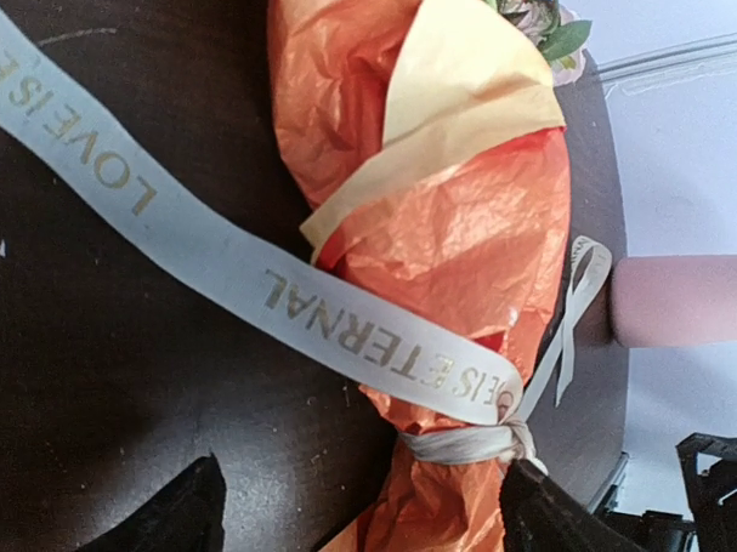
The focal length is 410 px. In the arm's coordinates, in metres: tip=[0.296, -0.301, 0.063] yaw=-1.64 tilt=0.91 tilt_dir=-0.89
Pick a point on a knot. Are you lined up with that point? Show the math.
Knot: at (509, 442)
Spot straight below the gripper: (259, 440)
Error right in the picture ≈ 0.071 m
Error up in the picture ≈ -0.003 m
Picture right, in the arm's axes = (cos(yaw), sin(yaw)) = (cos(-1.64), sin(-1.64)) = (-0.069, -0.998)
Picture up, in the arm's axes = (-sin(yaw), cos(yaw)) = (0.998, -0.069)
Move = error right × picture right + error up × picture up = 0.071 × (-0.069, -0.998) + (-0.003) × (0.998, -0.069) = (-0.008, -0.071) m
Goal = tip + move = (0.296, -0.301) + (-0.008, -0.071) = (0.288, -0.372) m
Distance to move = √((-0.008)² + (-0.071)²) = 0.071 m
Lined up (within 0.02 m)? 0.071 ≥ 0.02, so no
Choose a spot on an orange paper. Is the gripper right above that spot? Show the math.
Orange paper: at (458, 239)
Spot straight below the gripper: (259, 440)
Error right in the picture ≈ 0.037 m
Error up in the picture ≈ 0.068 m
Picture right, in the arm's axes = (cos(yaw), sin(yaw)) = (cos(-1.64), sin(-1.64)) = (-0.069, -0.998)
Picture up, in the arm's axes = (-sin(yaw), cos(yaw)) = (0.998, -0.069)
Move = error right × picture right + error up × picture up = 0.037 × (-0.069, -0.998) + 0.068 × (0.998, -0.069) = (0.065, -0.042) m
Goal = tip + move = (0.296, -0.301) + (0.065, -0.042) = (0.361, -0.343) m
Distance to move = √(0.065² + (-0.042)²) = 0.077 m
Lined up (within 0.02 m)? 0.077 ≥ 0.02, so no
